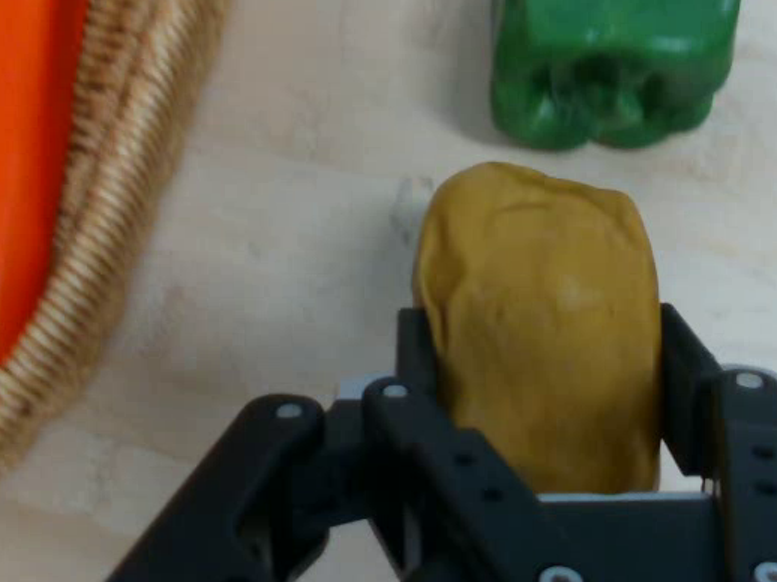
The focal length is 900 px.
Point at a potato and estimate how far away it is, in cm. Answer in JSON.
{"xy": [539, 317], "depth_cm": 17.6}
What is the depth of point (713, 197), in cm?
27.5
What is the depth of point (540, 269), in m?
0.180
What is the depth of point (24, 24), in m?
0.260
